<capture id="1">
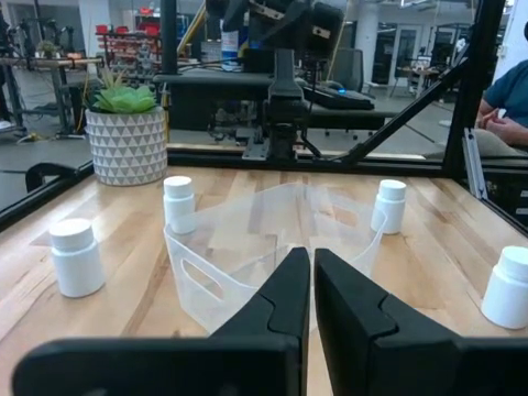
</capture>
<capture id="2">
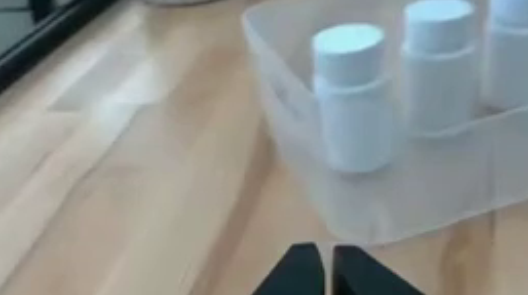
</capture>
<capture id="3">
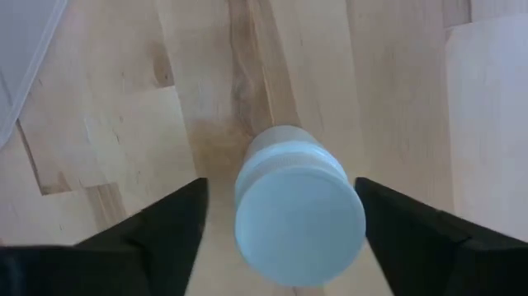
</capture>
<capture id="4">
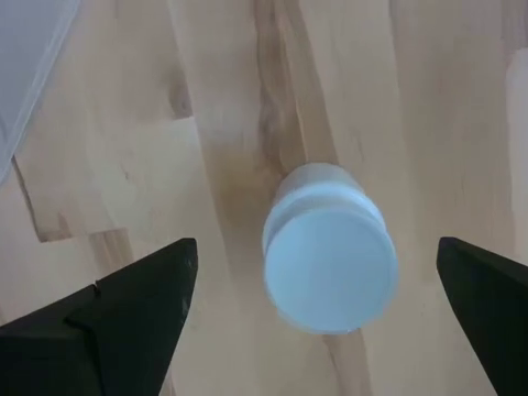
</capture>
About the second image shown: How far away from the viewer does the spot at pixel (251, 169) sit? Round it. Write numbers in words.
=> thirty-eight centimetres
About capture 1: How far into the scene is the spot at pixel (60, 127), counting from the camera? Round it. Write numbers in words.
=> three hundred eighty-three centimetres
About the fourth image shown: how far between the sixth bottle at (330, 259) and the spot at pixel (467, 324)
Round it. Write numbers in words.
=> four centimetres
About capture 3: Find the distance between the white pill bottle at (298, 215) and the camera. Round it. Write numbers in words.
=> seven centimetres
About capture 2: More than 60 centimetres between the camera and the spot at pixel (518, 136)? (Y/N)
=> N
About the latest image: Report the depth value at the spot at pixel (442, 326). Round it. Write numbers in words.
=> seventeen centimetres
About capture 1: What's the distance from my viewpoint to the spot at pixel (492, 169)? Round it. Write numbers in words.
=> seventy-six centimetres
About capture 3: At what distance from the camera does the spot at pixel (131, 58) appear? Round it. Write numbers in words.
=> thirteen centimetres
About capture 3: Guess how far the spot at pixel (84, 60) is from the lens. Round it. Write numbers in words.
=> thirteen centimetres
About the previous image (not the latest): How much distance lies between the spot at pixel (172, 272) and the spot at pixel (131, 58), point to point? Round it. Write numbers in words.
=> eleven centimetres
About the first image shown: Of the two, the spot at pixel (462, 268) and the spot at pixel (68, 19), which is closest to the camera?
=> the spot at pixel (462, 268)
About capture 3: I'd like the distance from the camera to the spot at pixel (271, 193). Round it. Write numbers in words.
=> seven centimetres
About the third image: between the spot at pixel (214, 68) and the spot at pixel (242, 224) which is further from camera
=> the spot at pixel (214, 68)
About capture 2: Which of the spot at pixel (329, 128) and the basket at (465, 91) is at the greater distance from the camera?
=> the basket at (465, 91)
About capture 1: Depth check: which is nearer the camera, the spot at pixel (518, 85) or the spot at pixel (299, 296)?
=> the spot at pixel (299, 296)
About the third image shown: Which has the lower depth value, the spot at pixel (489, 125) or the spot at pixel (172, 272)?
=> the spot at pixel (172, 272)
